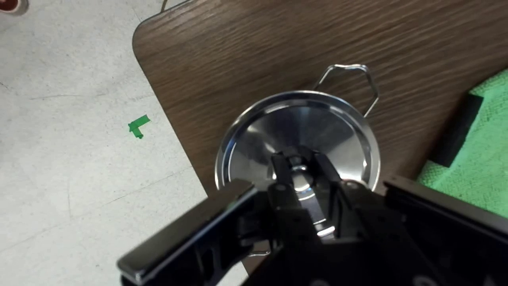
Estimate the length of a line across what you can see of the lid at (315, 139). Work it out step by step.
Physical span ≈ 9.6 cm
Opposite edges: (224, 139), (375, 140)
Span in the image = √((375 - 224)² + (140 - 139)²) = 151 px
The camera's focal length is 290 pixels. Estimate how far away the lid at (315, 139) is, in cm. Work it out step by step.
Depth = focal length · physical span / span in the image = 290 · 9.6 / 151 = 18.4 cm
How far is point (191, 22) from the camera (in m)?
0.188
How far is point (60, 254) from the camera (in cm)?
119.1
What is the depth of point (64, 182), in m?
1.075
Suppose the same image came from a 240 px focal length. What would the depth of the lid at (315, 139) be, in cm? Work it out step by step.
Depth = focal length · physical span / span in the image = 240 · 9.6 / 151 = 15.3 cm
